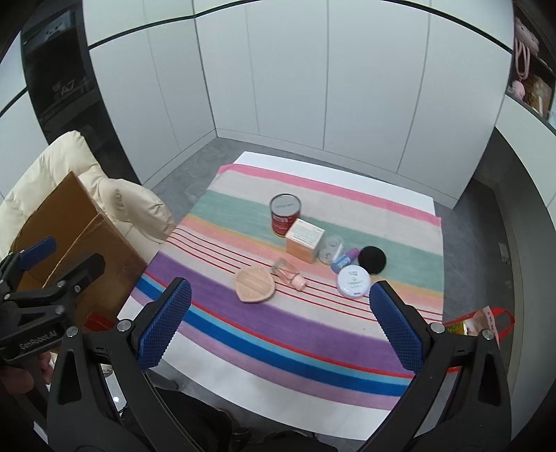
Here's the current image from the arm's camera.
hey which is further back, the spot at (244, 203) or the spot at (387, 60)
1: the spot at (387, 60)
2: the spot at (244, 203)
1
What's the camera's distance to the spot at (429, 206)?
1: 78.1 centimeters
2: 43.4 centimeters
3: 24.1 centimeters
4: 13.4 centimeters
2
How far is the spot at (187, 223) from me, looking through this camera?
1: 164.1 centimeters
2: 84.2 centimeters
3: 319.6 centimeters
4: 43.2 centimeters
4
